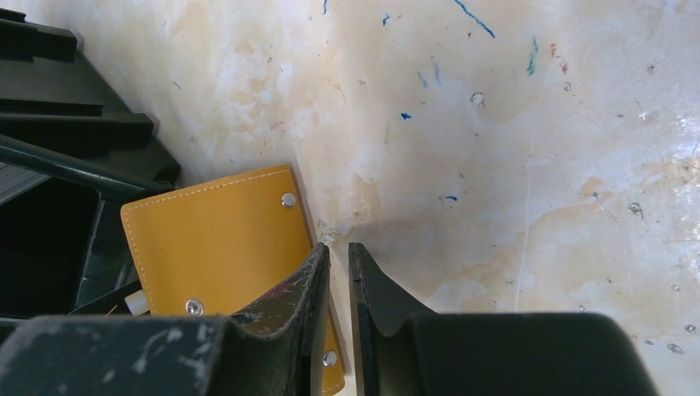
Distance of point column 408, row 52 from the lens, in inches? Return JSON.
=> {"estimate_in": 5.0}
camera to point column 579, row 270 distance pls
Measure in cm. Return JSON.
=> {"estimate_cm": 11.2}
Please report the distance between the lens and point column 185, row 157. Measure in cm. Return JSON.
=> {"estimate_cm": 19.9}
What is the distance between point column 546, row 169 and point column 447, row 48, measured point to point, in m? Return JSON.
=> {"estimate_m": 0.052}
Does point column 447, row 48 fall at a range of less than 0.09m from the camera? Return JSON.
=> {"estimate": false}
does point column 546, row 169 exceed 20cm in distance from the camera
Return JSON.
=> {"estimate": false}
